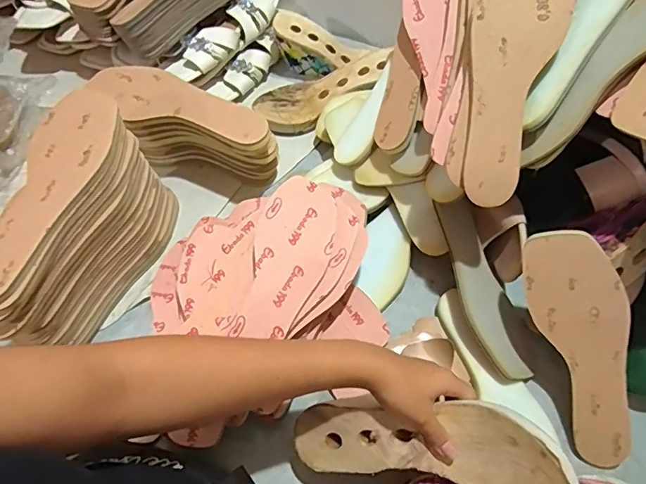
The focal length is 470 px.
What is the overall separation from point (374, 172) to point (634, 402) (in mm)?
401

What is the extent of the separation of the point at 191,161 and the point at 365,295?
0.313m

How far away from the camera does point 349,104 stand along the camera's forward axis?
0.639 meters

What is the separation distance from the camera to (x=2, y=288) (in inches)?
16.17

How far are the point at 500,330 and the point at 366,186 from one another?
0.770 ft

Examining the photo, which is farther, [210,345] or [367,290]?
[367,290]

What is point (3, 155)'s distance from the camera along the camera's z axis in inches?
26.88

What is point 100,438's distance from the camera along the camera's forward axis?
0.937 ft

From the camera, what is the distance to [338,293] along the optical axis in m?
0.510

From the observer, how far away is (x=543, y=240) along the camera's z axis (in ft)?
1.542

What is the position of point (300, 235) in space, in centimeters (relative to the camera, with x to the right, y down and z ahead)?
(-2.4, -0.7, 50.4)

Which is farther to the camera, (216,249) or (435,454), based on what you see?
(216,249)

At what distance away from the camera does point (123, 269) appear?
0.558m

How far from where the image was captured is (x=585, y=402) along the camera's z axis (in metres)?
0.480

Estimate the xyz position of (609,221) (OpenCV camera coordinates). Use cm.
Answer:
(30.1, -2.1, 49.6)

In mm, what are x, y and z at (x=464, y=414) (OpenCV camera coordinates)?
(126, 154, 421)

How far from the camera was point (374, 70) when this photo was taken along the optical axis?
68.1cm

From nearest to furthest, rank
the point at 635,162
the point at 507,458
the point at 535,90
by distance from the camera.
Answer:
the point at 507,458, the point at 535,90, the point at 635,162

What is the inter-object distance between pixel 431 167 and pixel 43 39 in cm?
69.6

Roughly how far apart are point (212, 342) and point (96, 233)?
0.733ft

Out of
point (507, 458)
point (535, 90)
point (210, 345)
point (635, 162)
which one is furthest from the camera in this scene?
point (635, 162)

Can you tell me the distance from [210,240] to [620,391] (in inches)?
18.04

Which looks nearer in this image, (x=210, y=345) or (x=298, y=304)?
(x=210, y=345)
